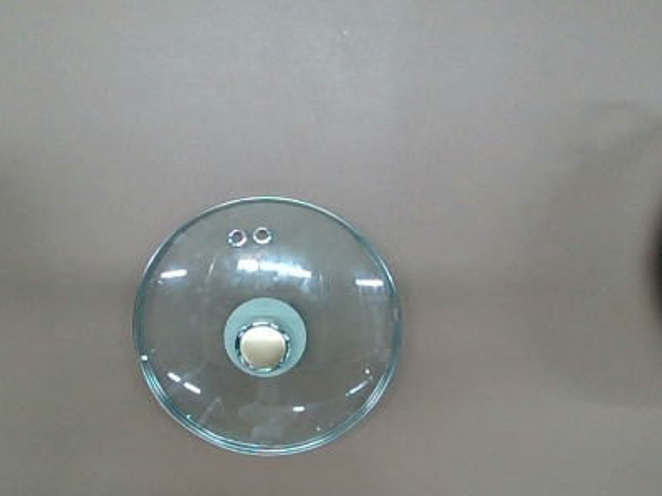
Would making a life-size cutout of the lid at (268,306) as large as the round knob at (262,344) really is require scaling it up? no
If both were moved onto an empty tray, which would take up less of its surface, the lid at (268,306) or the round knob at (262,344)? the round knob
